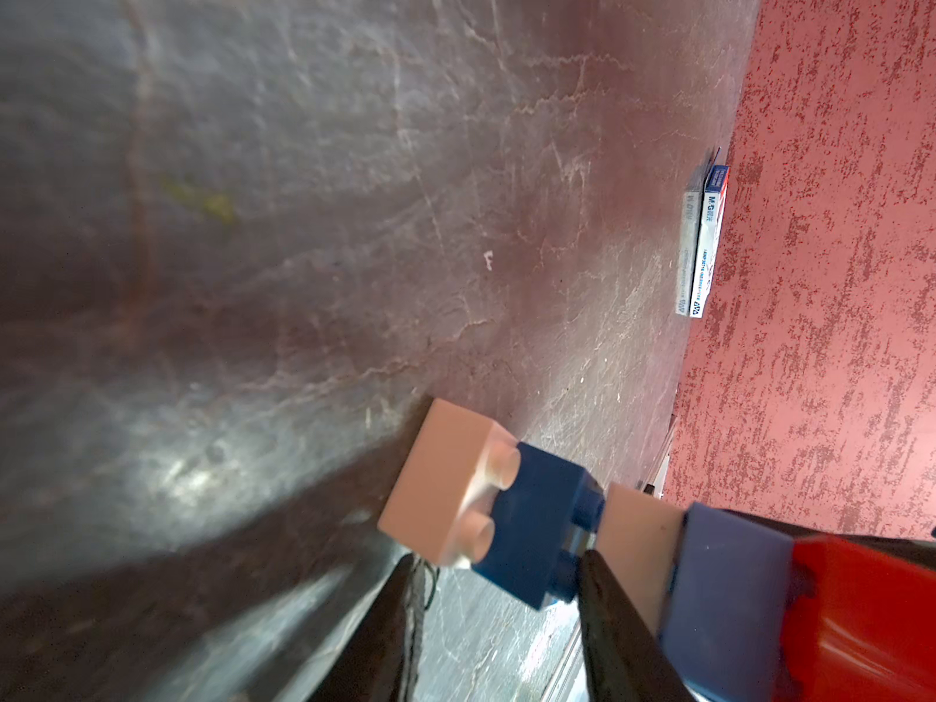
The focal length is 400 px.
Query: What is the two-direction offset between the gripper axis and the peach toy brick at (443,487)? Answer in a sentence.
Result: Pointing the fingers straight at the peach toy brick at (443,487) calls for a shift of 1 cm to the left and 2 cm up.
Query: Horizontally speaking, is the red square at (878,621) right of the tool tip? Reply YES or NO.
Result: YES
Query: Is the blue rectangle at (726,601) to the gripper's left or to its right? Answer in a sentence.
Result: For alignment with the blue rectangle at (726,601), the direction of travel is right.
